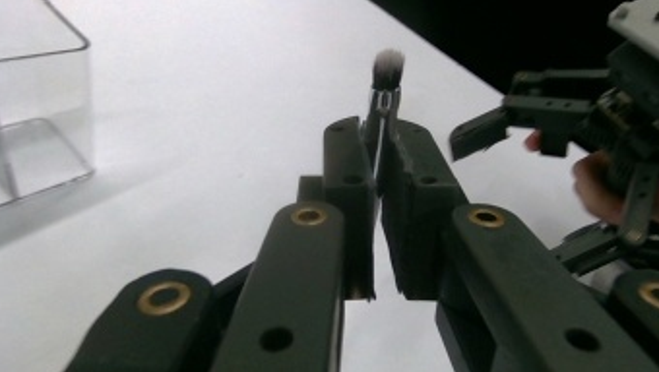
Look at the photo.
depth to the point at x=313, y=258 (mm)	69
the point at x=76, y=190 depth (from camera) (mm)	247
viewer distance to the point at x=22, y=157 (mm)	213
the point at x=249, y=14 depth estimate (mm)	459
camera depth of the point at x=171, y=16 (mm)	407
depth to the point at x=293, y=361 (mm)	50
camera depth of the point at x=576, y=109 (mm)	237
